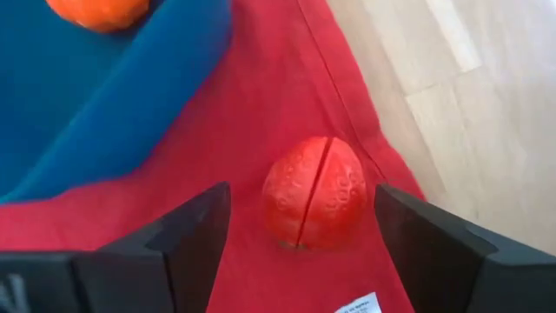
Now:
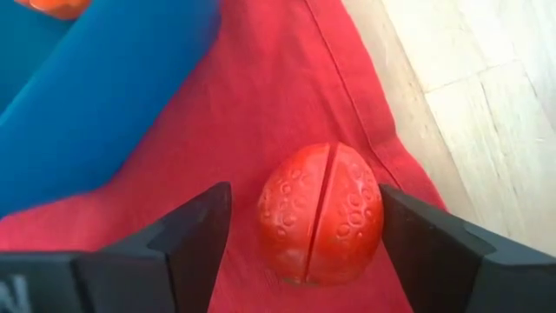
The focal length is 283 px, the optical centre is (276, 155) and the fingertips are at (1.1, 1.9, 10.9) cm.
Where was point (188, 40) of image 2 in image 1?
[206, 49]
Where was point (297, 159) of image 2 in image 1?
[299, 147]
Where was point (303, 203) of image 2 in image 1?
[302, 182]
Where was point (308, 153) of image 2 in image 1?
[308, 143]
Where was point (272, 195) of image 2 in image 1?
[277, 173]
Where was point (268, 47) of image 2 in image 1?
[272, 55]
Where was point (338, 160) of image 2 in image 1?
[332, 151]
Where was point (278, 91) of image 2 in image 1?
[280, 92]
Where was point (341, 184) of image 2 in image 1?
[331, 168]
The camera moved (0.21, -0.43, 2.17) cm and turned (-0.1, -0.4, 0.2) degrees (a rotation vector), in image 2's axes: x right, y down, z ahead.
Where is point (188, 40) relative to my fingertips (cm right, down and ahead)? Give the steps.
In image 1: (206, 49)
Lens distortion: small
With the camera's turn undone = (206, 49) rotated by (0.1, 0.4, -0.2) degrees = (208, 49)
Disparity in x = 208 - 188 = 20 px
Pixels from centre = 208 - 276 = -68 px
Depth = (focal length * move right - pixels from centre * move ahead) / disparity = (283 * 0.21 - (-68) * 2.17) / 20 = (59.43 - (-147.56)) / 20 = 206.99 / 20 = 10.3 cm
Right of the camera = (x - centre x) * depth / focal length = (188 - 276) * 10.3 / 283 = -3.2 cm
Down from the camera = (y - centre y) * depth / focal length = (40 - 155) * 10.3 / 283 = -4.2 cm
From the fingertips = (right, down, depth) - fingertips = (-3.2, -4.2, 10.3) - (1.1, 1.9, 10.9) = (-4.3, -6.1, -0.6) cm
Between the fingers? no
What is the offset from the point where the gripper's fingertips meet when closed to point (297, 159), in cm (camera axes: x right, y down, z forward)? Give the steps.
In image 1: (299, 147)
Lens distortion: small, but the shift is too small to rely on once the turn is undone
Estimated depth ≈ 9.7 cm
Right of the camera = (x - centre x) * depth / focal length = (297 - 276) * 9.7 / 283 = 0.7 cm
Down from the camera = (y - centre y) * depth / focal length = (159 - 155) * 9.7 / 283 = 0.1 cm
From the fingertips = (right, down, depth) - fingertips = (0.7, 0.1, 9.7) - (1.1, 1.9, 10.9) = (-0.4, -1.8, -1.2) cm
Between the fingers? no
